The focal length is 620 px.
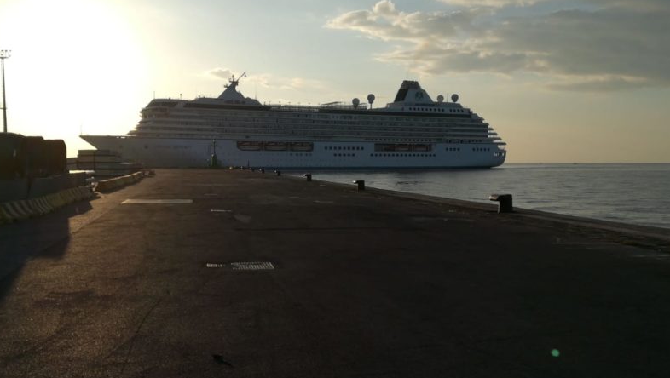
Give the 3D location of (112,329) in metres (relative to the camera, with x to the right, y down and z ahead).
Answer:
(-2.19, 1.38, 6.02)

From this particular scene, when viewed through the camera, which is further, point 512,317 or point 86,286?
point 86,286

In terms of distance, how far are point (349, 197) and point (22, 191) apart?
15.4m

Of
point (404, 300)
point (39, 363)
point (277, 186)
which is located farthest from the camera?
point (277, 186)

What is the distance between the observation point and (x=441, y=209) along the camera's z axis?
2342cm

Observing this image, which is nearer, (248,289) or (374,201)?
(248,289)

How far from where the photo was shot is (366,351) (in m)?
5.41

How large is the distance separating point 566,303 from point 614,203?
41132 mm

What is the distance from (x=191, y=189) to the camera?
3628 cm

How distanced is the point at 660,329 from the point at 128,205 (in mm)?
20769

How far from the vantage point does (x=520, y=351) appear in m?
5.50

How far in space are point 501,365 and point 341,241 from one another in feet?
27.8

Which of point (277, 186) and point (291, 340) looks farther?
point (277, 186)

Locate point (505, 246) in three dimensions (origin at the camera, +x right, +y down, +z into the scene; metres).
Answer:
(3.46, 1.17, 12.76)

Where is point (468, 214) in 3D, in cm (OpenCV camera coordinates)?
(442, 87, 2089)

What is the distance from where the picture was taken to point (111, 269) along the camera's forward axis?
9551 mm

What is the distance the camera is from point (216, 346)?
5462 mm

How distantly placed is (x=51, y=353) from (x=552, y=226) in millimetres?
14197

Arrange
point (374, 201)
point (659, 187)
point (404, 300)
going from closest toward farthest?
point (404, 300) < point (374, 201) < point (659, 187)

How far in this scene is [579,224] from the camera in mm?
16869

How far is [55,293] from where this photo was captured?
7725 millimetres

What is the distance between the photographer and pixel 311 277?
9.10m

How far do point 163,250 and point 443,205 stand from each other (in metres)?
15.5
